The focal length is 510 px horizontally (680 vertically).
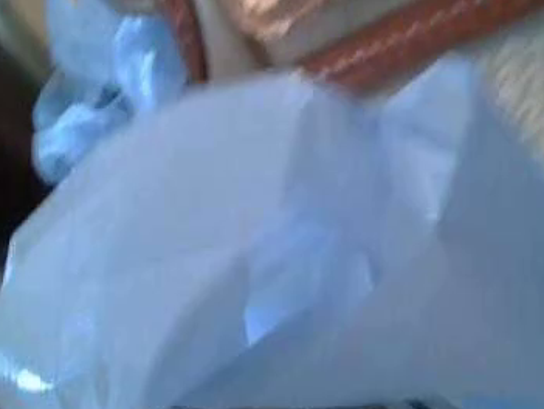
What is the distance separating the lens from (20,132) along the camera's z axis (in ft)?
7.06

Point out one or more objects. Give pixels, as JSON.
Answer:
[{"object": "film", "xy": [279, 259]}]

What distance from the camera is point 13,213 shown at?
213.3 centimetres

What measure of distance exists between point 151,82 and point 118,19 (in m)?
0.29

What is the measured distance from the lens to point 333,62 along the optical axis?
0.95m

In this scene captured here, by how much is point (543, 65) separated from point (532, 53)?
0.121 feet

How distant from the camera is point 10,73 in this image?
213.4 cm

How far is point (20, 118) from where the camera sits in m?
2.15

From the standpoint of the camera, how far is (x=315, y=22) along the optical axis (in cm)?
91.7

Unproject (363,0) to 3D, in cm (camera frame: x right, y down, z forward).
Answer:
(15.8, -26.4, 86.3)

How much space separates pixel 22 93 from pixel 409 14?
1.86m

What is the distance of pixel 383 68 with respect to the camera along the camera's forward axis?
0.92 metres

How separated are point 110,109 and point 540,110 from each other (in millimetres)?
1054

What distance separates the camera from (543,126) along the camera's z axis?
0.75m

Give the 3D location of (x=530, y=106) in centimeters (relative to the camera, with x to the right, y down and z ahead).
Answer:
(40.6, -11.6, 78.6)
